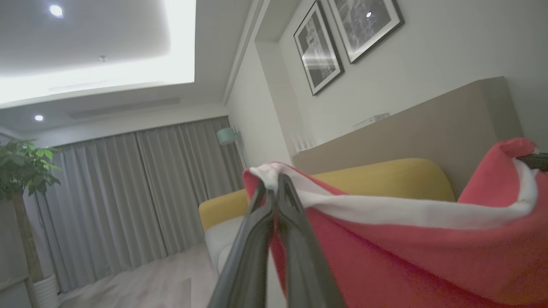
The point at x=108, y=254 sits 3.03 metres from the camera.
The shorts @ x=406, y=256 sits 0.10 metres from the camera.
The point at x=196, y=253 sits 2.95 metres from the camera.
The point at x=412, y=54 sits 1.11 metres from the camera.
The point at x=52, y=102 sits 2.52 metres from the camera.
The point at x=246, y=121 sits 3.10 metres from the camera.
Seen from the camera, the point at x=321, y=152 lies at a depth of 1.63 metres.
